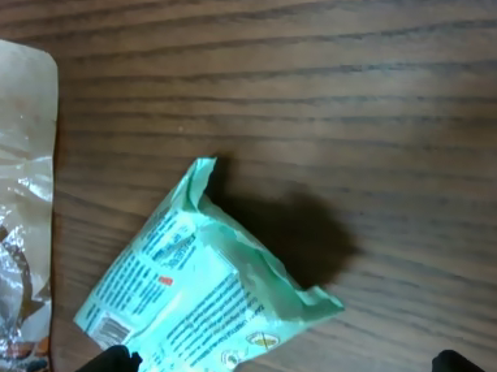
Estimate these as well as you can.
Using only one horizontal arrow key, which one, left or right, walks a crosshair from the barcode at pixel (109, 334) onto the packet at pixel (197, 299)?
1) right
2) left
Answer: 1
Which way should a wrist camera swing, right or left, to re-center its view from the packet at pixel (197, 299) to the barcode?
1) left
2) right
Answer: 1
